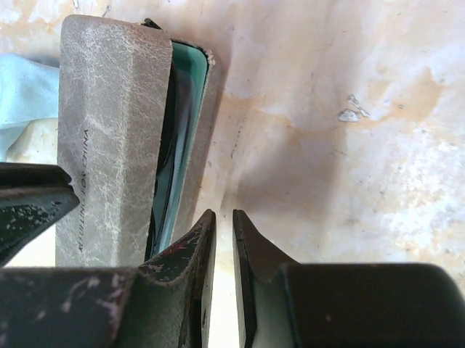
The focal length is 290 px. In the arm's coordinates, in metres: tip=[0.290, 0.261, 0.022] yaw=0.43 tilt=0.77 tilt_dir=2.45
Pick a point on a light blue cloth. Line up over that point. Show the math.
Light blue cloth: pixel (25, 94)
Where the gripper would land: (232, 209)
Error right in the picture ≈ -0.128 m
Error up in the picture ≈ 0.063 m
Picture right, in the arm's axes = (cos(yaw), sin(yaw)) = (cos(0.43), sin(0.43)) = (0.909, 0.417)
Picture up, in the arm's axes = (-sin(yaw), cos(yaw)) = (-0.417, 0.909)
Move = error right * picture right + error up * picture up = -0.128 * (0.909, 0.417) + 0.063 * (-0.417, 0.909) = (-0.143, 0.004) m
New position = tip + move = (0.290, 0.261) + (-0.143, 0.004) = (0.147, 0.265) m
Length of the move = sqrt((-0.143)^2 + 0.004^2) = 0.143 m
Lined up already (within 0.02 m)? 0.143 >= 0.02, so no
